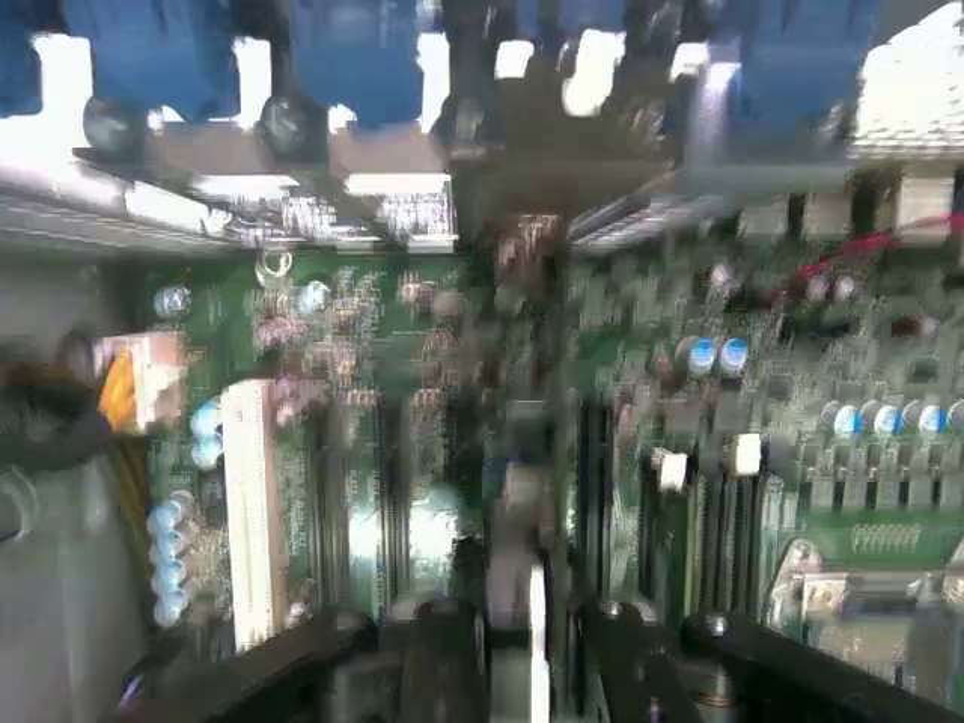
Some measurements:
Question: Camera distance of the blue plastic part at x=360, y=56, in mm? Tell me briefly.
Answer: 55 millimeters.

